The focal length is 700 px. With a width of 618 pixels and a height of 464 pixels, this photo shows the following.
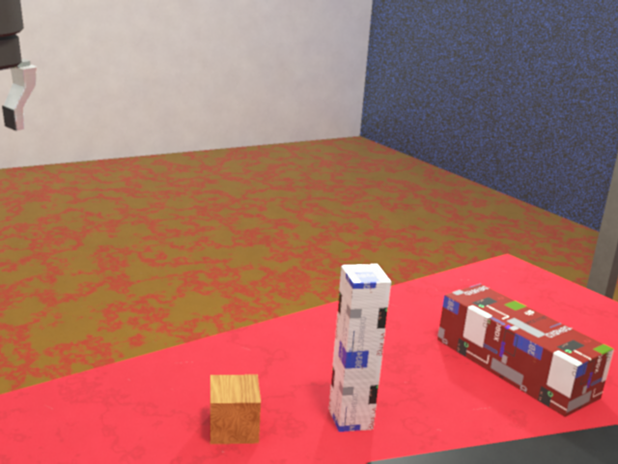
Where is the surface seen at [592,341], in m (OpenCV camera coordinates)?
(0.344, 0.133, 0.870)

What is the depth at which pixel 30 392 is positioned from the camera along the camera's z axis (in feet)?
2.645

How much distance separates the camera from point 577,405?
850 mm

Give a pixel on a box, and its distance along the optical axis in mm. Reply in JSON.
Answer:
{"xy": [525, 348], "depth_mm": 870}

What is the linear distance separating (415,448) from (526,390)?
0.635 ft

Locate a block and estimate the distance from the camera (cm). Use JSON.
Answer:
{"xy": [235, 409], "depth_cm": 73.4}

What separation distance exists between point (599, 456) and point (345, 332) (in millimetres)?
300

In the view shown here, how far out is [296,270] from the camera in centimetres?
266.1

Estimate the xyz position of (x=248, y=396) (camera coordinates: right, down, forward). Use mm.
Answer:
(-64, 175, 743)

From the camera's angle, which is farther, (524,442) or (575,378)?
(575,378)

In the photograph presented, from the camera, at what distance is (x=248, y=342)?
948 mm

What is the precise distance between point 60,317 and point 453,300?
5.253ft

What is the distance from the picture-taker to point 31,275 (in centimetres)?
246.7

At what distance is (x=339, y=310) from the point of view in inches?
30.18

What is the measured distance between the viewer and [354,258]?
280.2 centimetres

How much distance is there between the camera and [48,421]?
76.0cm

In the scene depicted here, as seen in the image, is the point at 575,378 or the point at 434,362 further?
the point at 434,362

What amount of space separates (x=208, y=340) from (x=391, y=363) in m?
0.247

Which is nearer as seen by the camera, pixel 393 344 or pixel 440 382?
pixel 440 382
